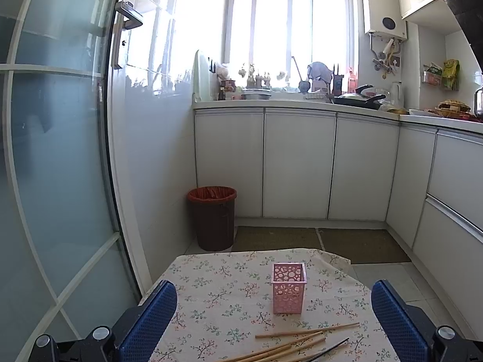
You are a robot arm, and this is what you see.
Input: If you measured from the camera, would the pink lattice utensil holder or the brown bin be closer? Tell me briefly.
Output: The pink lattice utensil holder is closer to the camera.
Input: Looking at the picture, what's the actual width of the pink lattice utensil holder in m? Tell me briefly.
Output: Just about 0.07 metres.
Input: Let me know the length of the pink lattice utensil holder. (Unit: m) Tell me briefly.
Output: Roughly 0.12 metres at its longest.
